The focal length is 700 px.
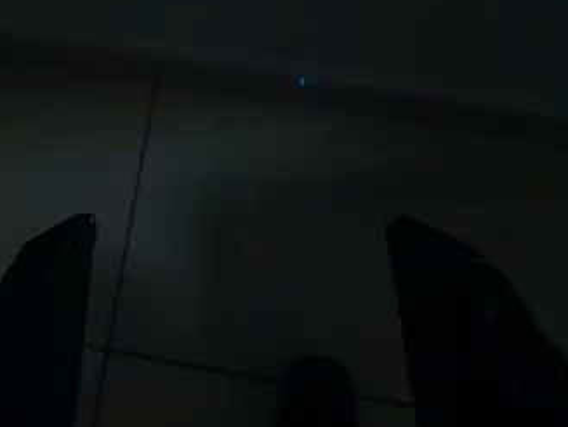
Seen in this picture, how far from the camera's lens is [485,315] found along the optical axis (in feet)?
0.279

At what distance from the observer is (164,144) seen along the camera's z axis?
2.054 feet

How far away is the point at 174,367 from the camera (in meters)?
0.605

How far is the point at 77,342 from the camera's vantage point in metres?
0.094

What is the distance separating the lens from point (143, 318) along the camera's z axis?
23.90 inches

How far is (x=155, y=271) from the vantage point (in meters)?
0.612

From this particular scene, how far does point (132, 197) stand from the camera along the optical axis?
0.618 meters
